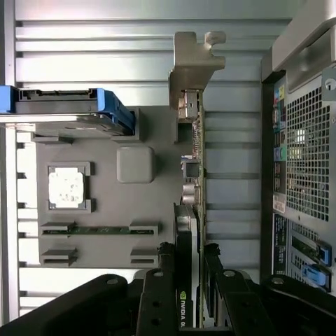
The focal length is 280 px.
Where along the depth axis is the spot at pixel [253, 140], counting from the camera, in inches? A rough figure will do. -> 14 inches.
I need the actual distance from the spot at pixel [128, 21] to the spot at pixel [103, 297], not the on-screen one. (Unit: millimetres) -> 357 millimetres.
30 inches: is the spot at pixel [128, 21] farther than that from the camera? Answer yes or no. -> No.
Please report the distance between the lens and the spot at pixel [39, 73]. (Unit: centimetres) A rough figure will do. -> 37 centimetres.
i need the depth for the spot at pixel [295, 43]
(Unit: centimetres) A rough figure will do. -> 24 centimetres.
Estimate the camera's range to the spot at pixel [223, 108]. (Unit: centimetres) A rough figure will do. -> 36 centimetres.
